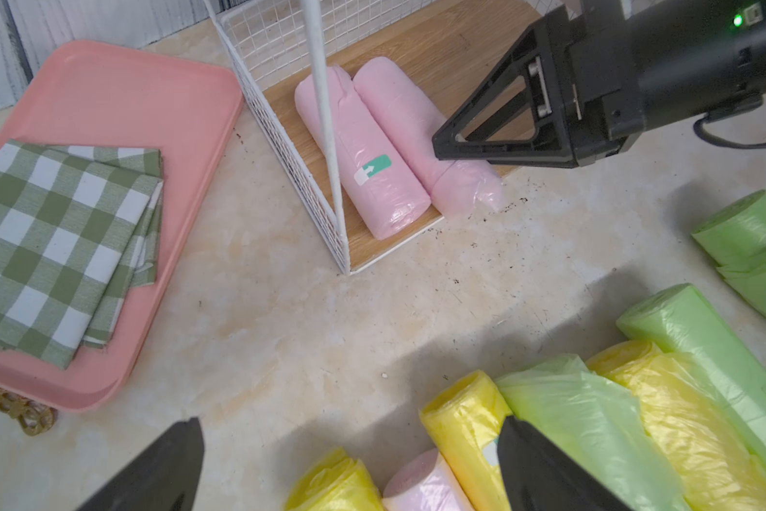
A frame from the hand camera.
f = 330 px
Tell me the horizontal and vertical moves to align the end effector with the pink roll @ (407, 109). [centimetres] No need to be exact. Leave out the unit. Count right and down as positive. 5, -6
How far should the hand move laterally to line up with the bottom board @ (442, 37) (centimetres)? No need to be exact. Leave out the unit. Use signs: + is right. 10
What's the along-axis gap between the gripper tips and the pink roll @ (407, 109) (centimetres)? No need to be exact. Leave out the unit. 20
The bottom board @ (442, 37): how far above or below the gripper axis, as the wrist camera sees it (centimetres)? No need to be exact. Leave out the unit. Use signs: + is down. -12
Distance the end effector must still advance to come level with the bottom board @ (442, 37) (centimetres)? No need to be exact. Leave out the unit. 32
